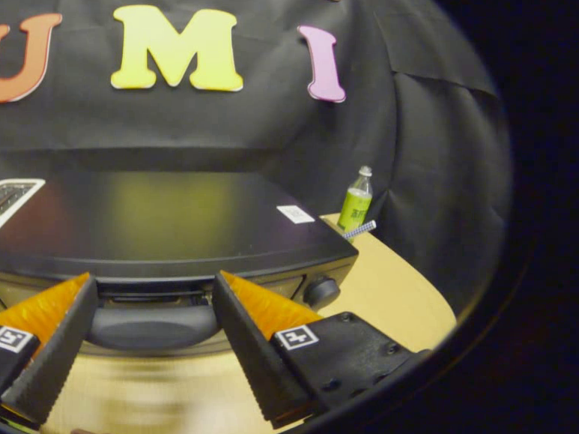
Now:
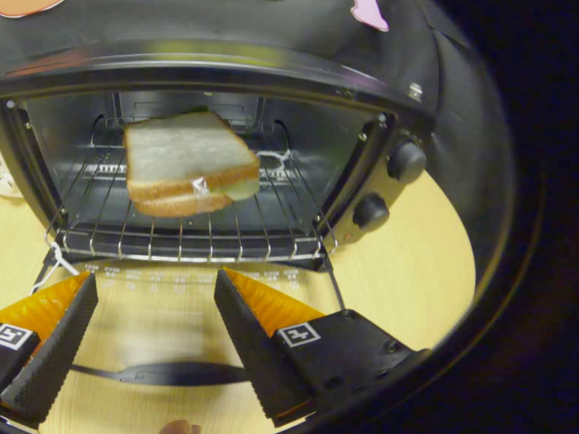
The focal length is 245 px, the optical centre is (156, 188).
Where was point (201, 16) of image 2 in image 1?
[161, 118]
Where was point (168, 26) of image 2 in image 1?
[128, 131]
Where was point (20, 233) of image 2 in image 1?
hidden
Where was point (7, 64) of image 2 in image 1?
out of view
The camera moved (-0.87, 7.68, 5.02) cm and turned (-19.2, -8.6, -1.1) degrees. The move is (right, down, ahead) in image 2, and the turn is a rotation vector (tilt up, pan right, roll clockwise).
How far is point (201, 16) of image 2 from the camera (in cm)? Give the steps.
Same point in image 1: (161, 118)
Lens distortion: too large to triangulate
Depth by eye ≈ 38.7 cm
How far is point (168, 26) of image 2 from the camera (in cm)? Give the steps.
Same point in image 1: (128, 131)
Lens distortion: too large to triangulate
Depth by eye ≈ 40.9 cm
